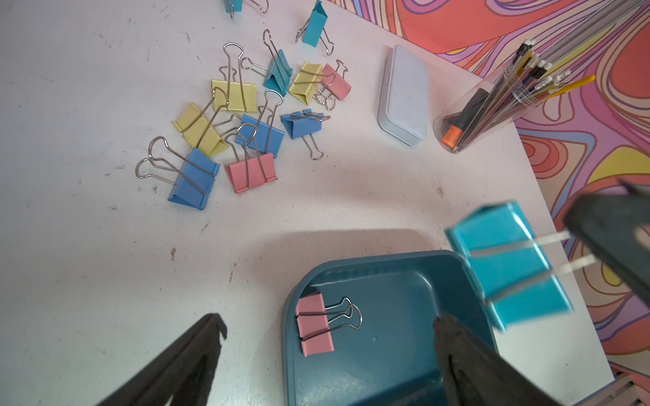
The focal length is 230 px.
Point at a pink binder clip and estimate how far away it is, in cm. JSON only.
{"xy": [251, 172], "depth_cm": 25.9}
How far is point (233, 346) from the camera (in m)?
0.209
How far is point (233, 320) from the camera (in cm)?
21.6
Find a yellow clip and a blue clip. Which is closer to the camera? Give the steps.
Yellow clip: pixel (213, 145), depth: about 24.6 cm
Blue clip: pixel (497, 226), depth: about 10.6 cm
Depths: 10.6 < 24.6
Answer: blue clip
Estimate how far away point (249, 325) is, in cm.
21.9
